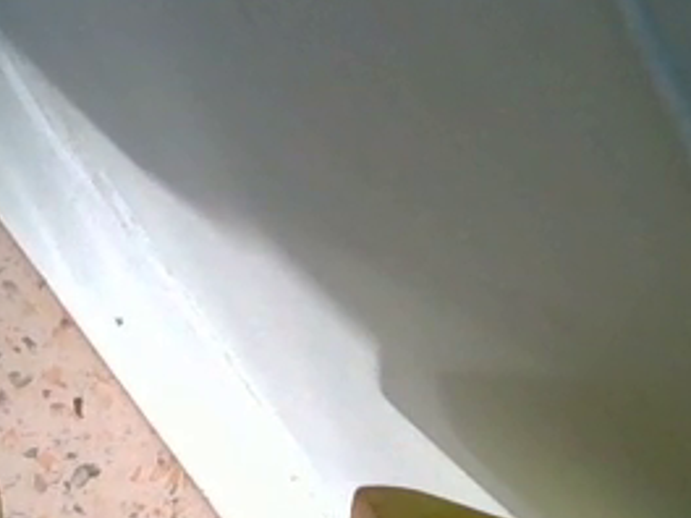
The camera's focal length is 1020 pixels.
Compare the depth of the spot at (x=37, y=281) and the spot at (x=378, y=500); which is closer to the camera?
the spot at (x=378, y=500)

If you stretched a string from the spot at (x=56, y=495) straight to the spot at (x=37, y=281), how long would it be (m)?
0.037 m

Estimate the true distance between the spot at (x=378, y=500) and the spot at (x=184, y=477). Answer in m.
0.113 m

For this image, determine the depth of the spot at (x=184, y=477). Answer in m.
0.196 m

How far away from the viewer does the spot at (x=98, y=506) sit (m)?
0.181 m

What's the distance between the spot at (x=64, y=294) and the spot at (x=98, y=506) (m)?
0.039 m

